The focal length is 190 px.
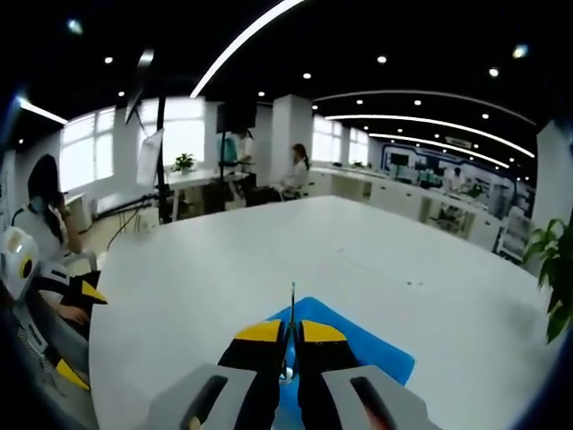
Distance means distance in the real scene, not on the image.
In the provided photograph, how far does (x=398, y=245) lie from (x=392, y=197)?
211.3 cm

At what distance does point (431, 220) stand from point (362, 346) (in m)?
4.228

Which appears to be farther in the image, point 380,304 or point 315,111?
point 315,111

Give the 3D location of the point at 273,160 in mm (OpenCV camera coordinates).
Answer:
(-334, -1352, 4581)

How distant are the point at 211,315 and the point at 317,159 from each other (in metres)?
5.639

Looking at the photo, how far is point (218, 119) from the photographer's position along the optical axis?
5.843ft

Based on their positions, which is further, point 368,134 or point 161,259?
point 368,134

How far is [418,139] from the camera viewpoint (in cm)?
460.4

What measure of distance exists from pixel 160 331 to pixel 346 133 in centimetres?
657.9

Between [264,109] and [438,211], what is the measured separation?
4.905 meters

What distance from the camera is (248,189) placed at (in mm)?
2553

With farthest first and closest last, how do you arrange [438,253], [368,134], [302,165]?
[368,134], [302,165], [438,253]

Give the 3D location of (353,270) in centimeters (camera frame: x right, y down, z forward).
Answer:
(14.7, 11.9, 38.4)

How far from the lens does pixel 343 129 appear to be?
5644 millimetres

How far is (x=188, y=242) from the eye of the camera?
0.475 m

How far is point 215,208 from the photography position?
92.39 inches

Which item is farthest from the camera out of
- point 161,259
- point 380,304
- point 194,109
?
point 194,109

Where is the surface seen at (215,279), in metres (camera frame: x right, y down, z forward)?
(-0.138, 0.122, 0.335)

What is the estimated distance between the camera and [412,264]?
0.401 m

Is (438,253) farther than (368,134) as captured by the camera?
No

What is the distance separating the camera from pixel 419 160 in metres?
4.331

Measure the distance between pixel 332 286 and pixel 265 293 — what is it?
0.125m

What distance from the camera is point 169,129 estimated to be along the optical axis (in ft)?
11.083
